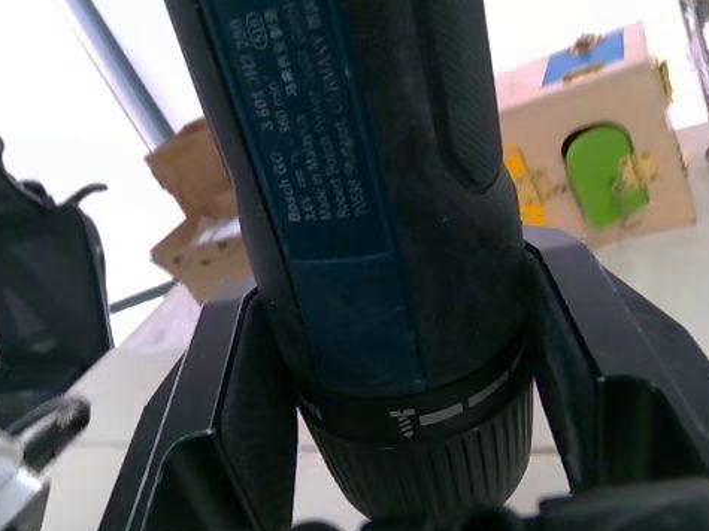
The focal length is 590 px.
The spot at (682, 236) appears at a camera distance of 44.7 centimetres.
The camera sees the spot at (253, 123) at a depth of 6.2 centimetres.
The spot at (473, 355) lies at roughly 7.4 centimetres from the camera.
The camera sees the spot at (306, 249) at a depth of 6.8 centimetres.
The distance from the spot at (321, 291) to the spot at (682, 236) is 45.6 centimetres.
Looking through the camera, the spot at (321, 291) is about 7.0 centimetres away.
The spot at (272, 251) appears at a camera distance of 7.0 centimetres.
The 3D distance between the spot at (272, 251) and the spot at (253, 123) comes to 1.6 centimetres.
